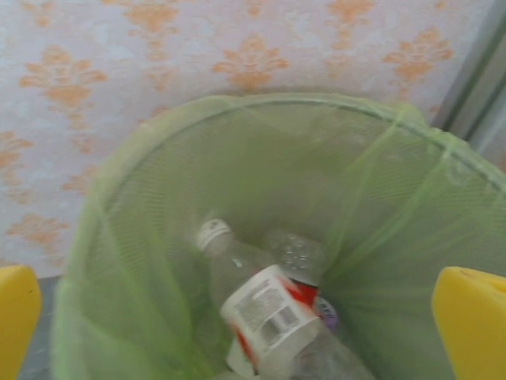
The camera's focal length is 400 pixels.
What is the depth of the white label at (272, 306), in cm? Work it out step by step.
True span ~ 5.3 cm
Edge pixels: (236, 335), (296, 288)
Span in pixels = sqrt((296 - 236)**2 + (335 - 288)**2) = 76 px
Distance from the camera = focal length * true span / span in pixels = 400 * 5.3 / 76 = 27.9 cm
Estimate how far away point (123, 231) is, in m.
0.230
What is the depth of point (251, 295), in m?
0.286
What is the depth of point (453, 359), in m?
0.087
